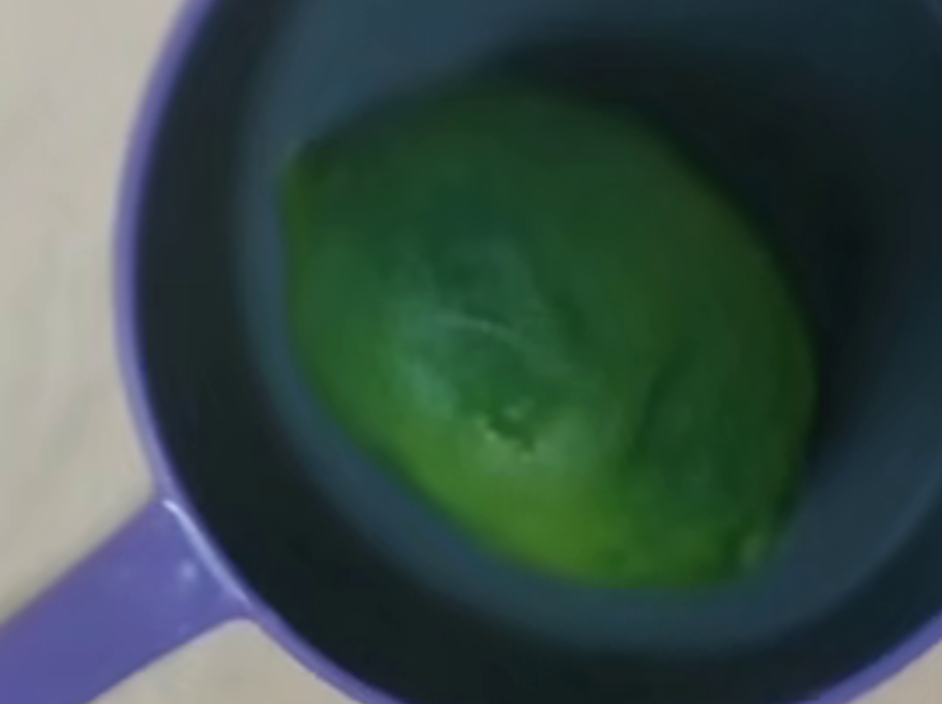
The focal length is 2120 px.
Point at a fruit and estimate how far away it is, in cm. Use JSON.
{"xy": [541, 313], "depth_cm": 27.6}
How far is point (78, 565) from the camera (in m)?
0.32
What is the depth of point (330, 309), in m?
0.30
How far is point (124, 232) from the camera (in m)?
0.30
